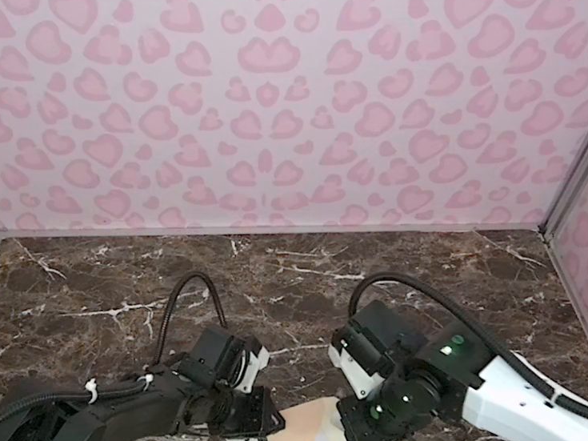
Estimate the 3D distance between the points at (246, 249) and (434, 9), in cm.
53.6
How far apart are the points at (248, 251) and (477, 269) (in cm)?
44.9
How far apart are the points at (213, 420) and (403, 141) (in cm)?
64.4
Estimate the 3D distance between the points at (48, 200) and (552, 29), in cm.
94.6
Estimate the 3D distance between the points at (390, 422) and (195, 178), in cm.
67.1
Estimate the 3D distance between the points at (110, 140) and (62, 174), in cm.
13.2
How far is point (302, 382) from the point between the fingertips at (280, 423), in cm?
11.4
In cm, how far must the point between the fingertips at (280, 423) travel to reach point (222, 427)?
13.7
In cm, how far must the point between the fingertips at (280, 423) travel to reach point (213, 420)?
15.6
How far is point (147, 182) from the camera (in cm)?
117.6
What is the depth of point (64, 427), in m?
0.50
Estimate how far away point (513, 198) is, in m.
1.22
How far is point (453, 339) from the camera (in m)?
0.56
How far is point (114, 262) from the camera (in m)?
1.19
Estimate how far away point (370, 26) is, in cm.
94.6
